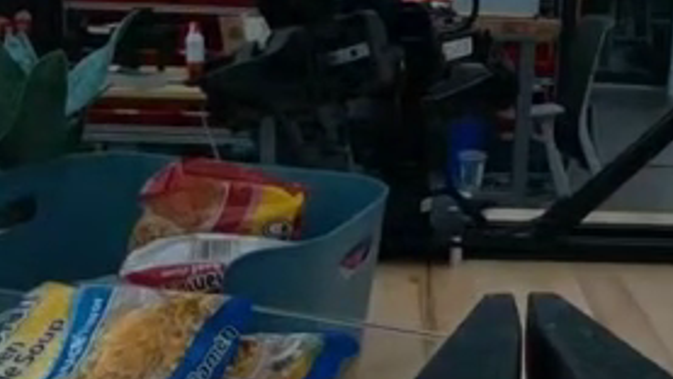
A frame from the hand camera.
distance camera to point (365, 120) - 0.748 m
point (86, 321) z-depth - 0.368 m
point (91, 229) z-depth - 0.659 m
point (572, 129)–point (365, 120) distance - 2.083 m
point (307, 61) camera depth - 0.598 m
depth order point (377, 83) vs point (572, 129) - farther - Point (572, 129)
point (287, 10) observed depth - 0.647 m
